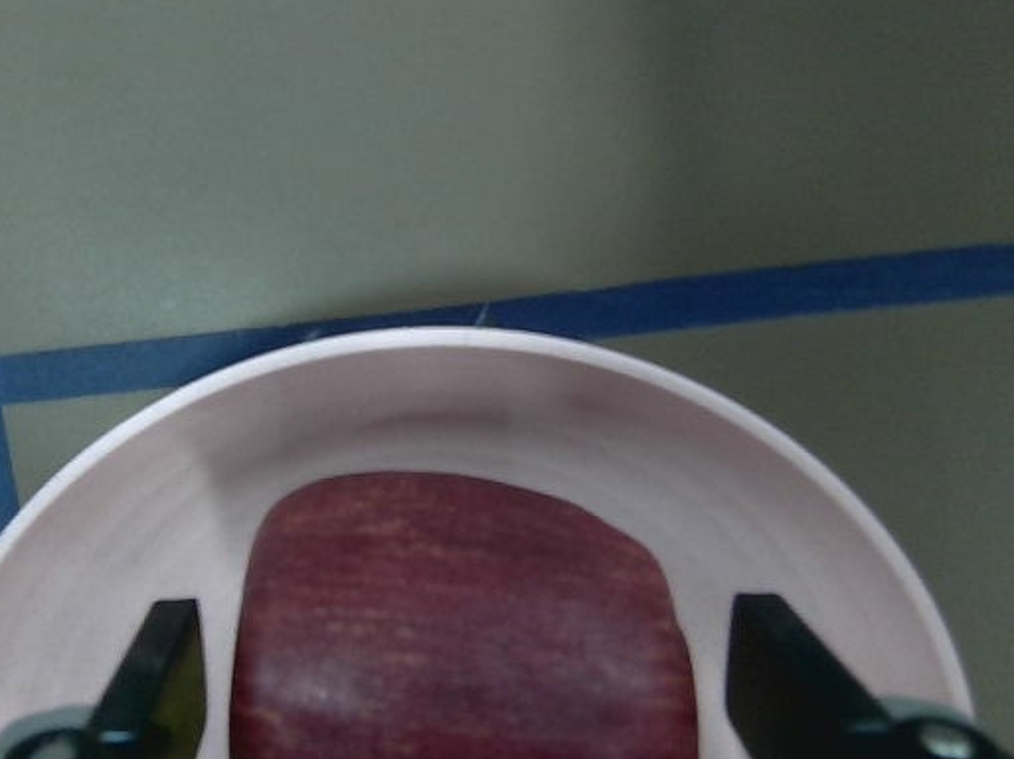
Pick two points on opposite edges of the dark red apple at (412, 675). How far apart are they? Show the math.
Actual size ≈ 5.9 cm
Endpoints: (234, 675), (690, 675)
Size in the image = 690 - 234 = 456 px
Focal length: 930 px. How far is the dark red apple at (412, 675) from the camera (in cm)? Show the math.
Depth = focal length · actual size / size in the image = 930 · 5.9 / 456 = 12.0 cm
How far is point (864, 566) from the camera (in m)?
0.16
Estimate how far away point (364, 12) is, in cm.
16.8
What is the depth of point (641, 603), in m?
0.12
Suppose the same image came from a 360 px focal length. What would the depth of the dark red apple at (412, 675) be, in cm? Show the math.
Depth = focal length · actual size / size in the image = 360 · 5.9 / 456 = 4.7 cm
